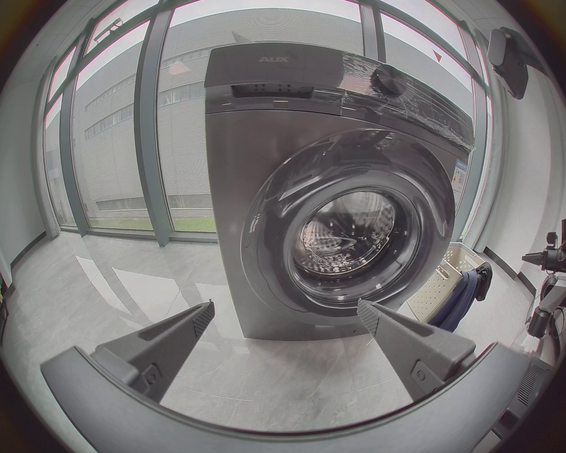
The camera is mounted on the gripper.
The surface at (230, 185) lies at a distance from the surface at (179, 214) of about 1.115 m.
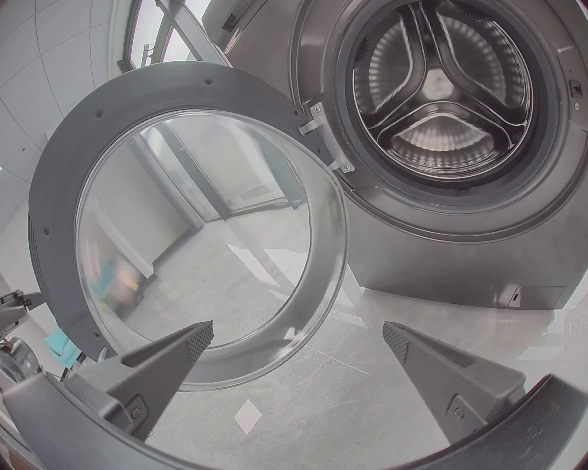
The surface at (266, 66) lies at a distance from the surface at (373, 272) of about 0.525 m.
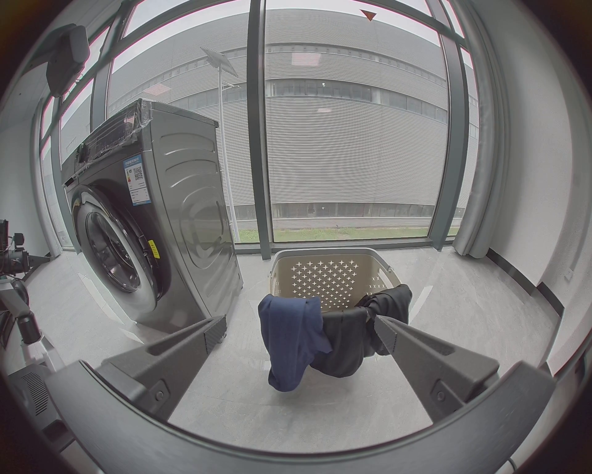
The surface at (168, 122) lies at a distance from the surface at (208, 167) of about 0.236 m.
